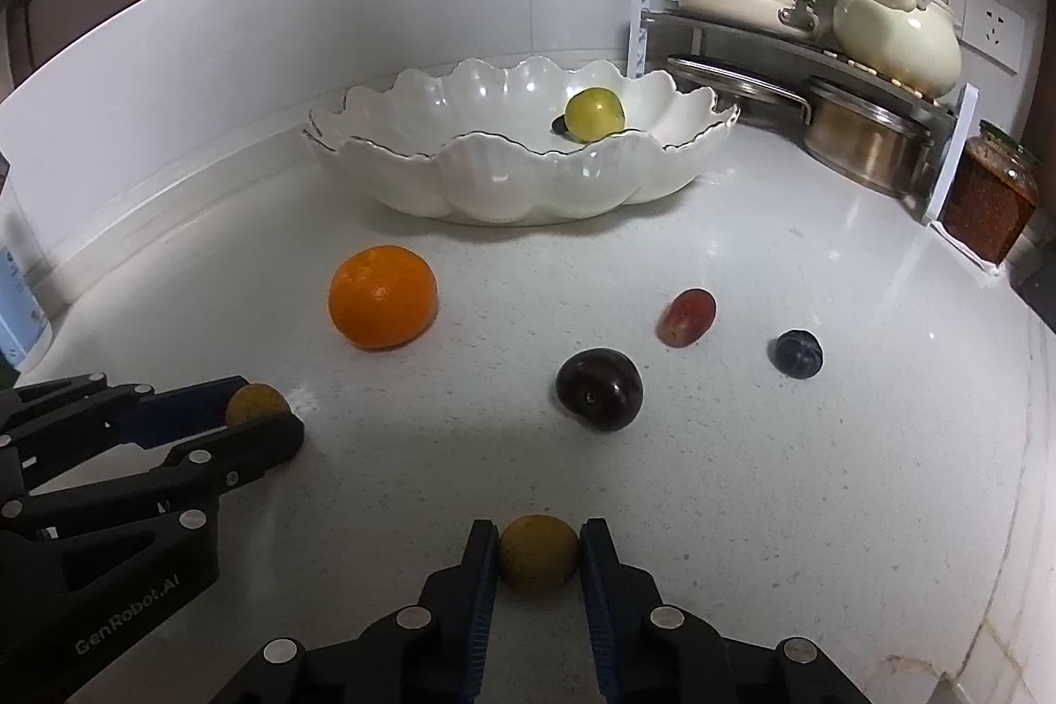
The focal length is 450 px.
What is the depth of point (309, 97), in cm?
31.5
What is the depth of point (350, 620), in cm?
11.3
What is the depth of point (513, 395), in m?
0.16
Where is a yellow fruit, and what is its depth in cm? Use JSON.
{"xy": [538, 556], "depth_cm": 11.0}
